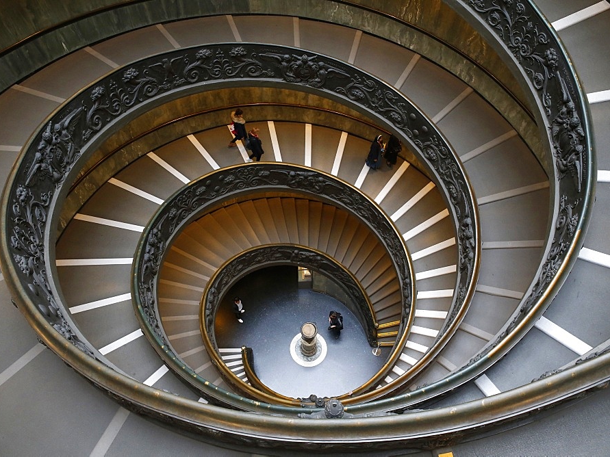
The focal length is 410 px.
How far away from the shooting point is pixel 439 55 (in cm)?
949

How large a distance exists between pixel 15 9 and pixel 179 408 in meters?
8.07

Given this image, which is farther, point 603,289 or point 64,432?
point 603,289

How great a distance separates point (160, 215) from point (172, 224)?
63 cm

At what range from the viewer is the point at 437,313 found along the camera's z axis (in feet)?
29.9

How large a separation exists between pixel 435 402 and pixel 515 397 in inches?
76.0

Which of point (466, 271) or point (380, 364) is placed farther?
point (380, 364)

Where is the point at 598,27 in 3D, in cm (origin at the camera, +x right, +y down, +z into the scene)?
(450, -310, 642)

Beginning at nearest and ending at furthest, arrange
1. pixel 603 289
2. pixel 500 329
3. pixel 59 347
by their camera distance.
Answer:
pixel 59 347, pixel 603 289, pixel 500 329

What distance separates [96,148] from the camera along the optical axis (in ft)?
25.9

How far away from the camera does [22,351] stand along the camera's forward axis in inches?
171

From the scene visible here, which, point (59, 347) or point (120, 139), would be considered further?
point (120, 139)

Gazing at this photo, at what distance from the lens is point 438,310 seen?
920 centimetres

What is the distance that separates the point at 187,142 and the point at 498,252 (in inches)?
317

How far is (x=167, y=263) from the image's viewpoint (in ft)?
37.2

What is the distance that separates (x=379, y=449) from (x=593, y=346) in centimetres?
294

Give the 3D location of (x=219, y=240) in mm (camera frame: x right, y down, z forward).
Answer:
(-2535, 353, 12246)

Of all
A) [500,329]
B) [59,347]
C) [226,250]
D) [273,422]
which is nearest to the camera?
[273,422]

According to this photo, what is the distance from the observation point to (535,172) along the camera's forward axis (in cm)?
821

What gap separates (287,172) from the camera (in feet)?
36.5

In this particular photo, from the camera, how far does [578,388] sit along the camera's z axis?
10.1 feet

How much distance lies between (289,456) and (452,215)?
6371mm

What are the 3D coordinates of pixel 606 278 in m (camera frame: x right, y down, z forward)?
(3.54, 0.58, 4.92)
